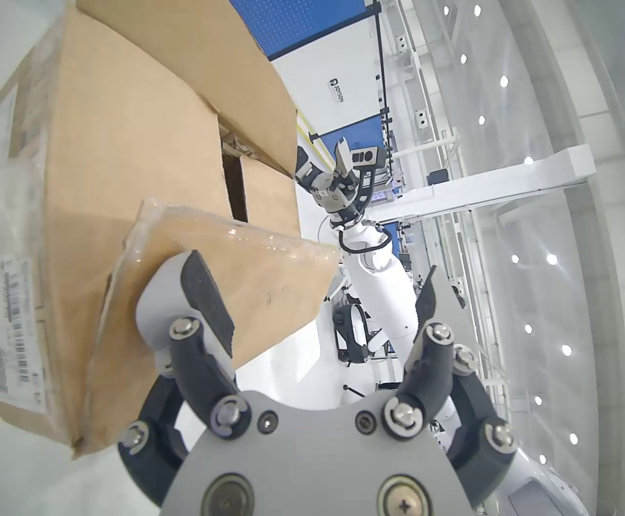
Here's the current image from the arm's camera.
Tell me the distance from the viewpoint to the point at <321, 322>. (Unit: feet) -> 8.7
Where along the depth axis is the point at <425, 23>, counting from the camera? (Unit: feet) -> 22.3
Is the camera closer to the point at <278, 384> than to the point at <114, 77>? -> No
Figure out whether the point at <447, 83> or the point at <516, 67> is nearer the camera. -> point at <516, 67>
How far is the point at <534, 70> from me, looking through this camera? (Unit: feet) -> 18.0
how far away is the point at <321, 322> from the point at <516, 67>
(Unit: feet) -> 29.1
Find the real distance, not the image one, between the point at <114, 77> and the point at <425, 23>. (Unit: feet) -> 34.4
